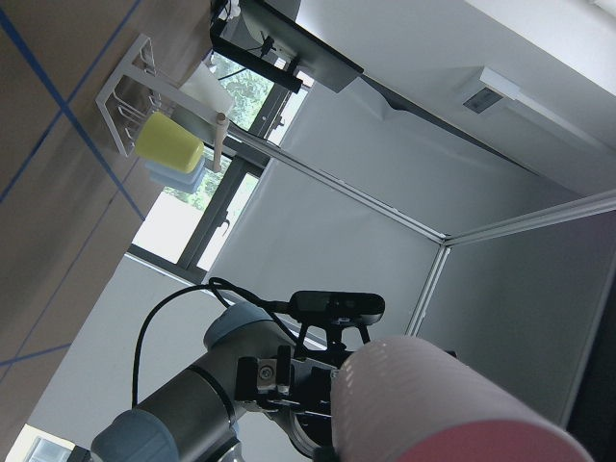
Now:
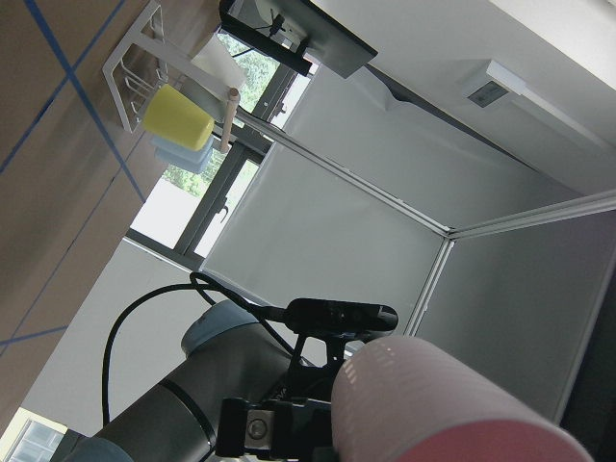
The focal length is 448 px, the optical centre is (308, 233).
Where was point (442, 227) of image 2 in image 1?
[437, 234]
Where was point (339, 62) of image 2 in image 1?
[329, 78]
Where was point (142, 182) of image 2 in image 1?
[141, 201]
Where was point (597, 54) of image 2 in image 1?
[588, 58]
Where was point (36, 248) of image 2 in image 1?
[37, 272]
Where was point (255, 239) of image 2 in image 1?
[257, 251]
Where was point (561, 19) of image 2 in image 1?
[551, 25]
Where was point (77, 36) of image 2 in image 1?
[69, 72]
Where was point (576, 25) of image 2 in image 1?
[566, 30]
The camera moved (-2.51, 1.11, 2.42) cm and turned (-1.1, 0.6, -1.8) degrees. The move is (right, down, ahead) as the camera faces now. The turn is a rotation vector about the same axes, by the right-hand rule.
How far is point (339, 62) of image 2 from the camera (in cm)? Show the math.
Same point in image 1: (329, 78)
Lens distortion: small
Corrected for the turn = (329, 78) rotated by (1.1, -0.6, 1.8) degrees = (329, 69)
Disparity in x = 329 - 339 = -10 px
Pixels from centre = 329 - 308 = 21 px
Depth = (focal length · move right - pixels from centre · move ahead) / disparity = (448 · (-2.51) - 21 · 2.42) / (-10) = (-1124.48 - 50.82) / (-10) = -1175.3 / (-10) = 117.5 cm
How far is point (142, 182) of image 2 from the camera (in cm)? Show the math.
Same point in image 1: (141, 201)
Lens distortion: small
Corrected for the turn = (141, 201) rotated by (1.1, -0.6, 1.8) degrees = (137, 187)
Disparity in x = 137 - 142 = -5 px, too small to triangulate
Estimated depth ≈ 116.7 cm
